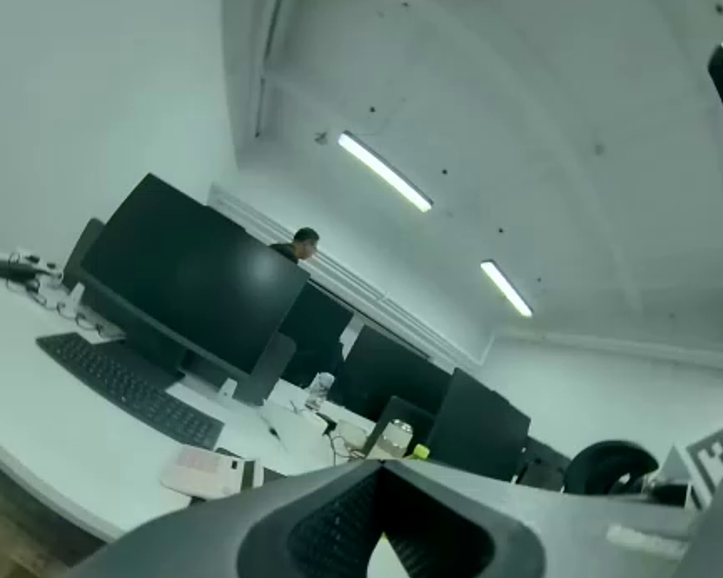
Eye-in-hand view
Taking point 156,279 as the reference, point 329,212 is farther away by 2.81 meters.
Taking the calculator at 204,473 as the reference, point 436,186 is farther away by 2.49 meters.
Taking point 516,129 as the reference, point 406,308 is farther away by 1.61 meters.
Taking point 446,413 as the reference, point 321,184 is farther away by 2.66 meters.
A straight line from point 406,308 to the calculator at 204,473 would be 3.23 meters long.
